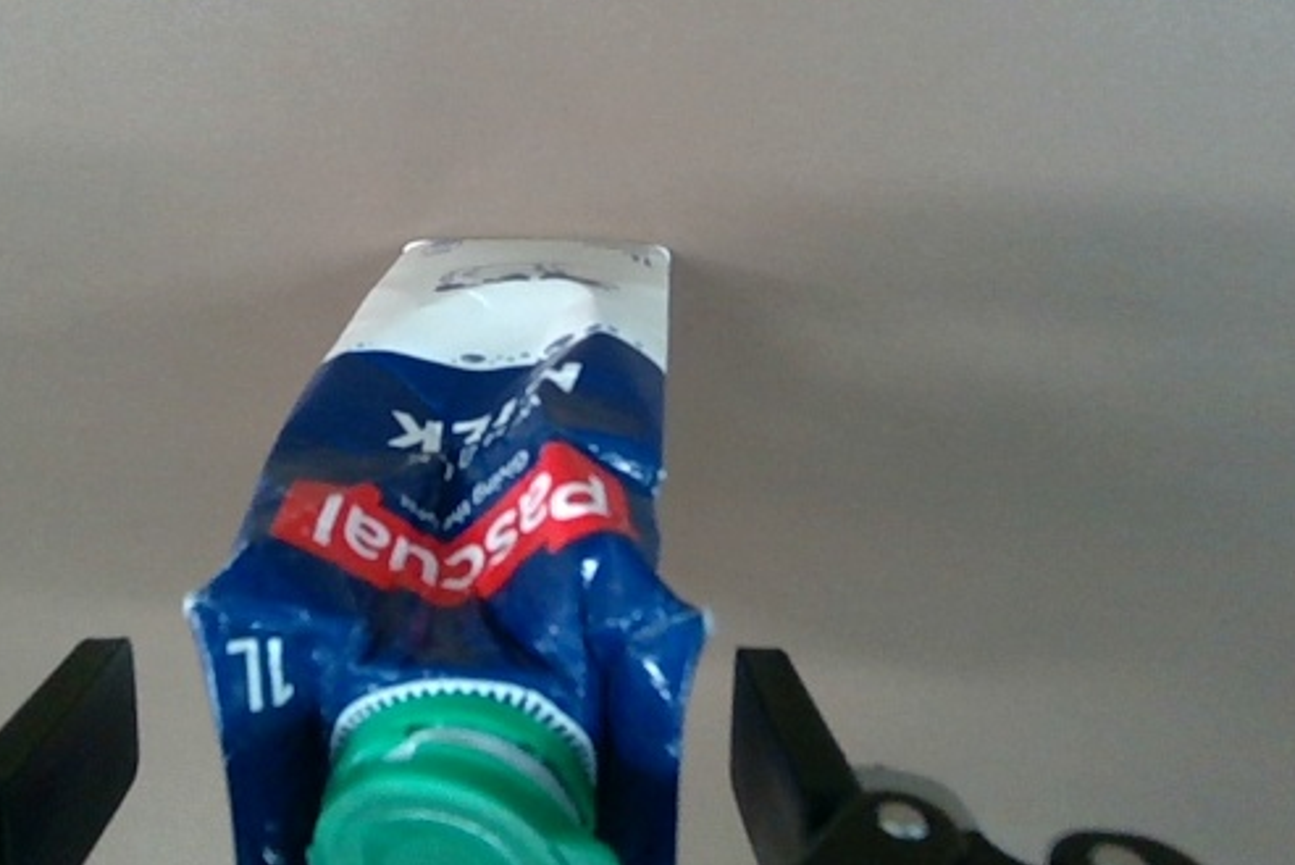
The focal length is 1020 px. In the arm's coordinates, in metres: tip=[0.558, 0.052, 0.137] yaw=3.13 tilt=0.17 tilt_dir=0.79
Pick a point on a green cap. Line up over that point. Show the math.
Green cap: pixel (455, 824)
Where the gripper would land: (524, 392)
Offset right in the picture ≈ 0.012 m (measured in the arm's xy plane; from this camera angle, the point appears left of the landing spot)
Offset up in the picture ≈ 0.020 m (measured in the arm's xy plane; from this camera angle, the point appears below the landing spot)
Picture right, in the arm's axes = (cos(yaw), sin(yaw)) = (cos(3.13), sin(3.13)) = (-1.000, 0.012)
Picture up, in the arm's axes = (-sin(yaw), cos(yaw)) = (-0.012, -1.000)
Move = offset right · picture right + offset up · picture up = 0.012 · (-1.000, 0.012) + 0.020 · (-0.012, -1.000) = (-0.012, -0.020) m
New position = tip + move = (0.558, 0.052) + (-0.012, -0.020) = (0.546, 0.032) m
Distance to move = √((-0.012)² + (-0.020)²) = 0.023 m
Already lined up (within 0.02 m)? 0.023 ≥ 0.02, so no
